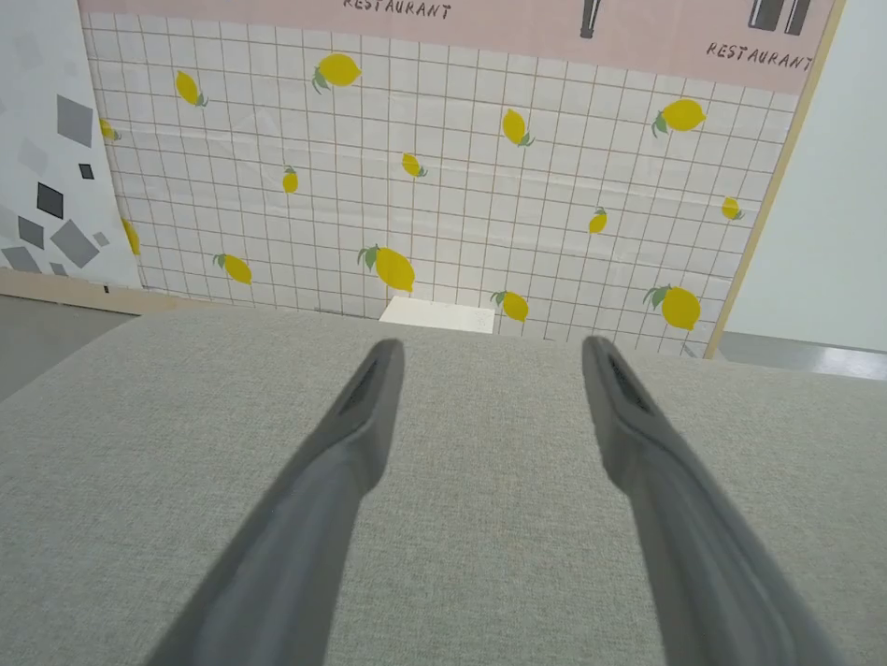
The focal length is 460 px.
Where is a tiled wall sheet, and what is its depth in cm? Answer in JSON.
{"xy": [354, 169], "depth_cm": 83.5}
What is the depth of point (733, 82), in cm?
72.6
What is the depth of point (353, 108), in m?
0.787
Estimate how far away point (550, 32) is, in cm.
71.5
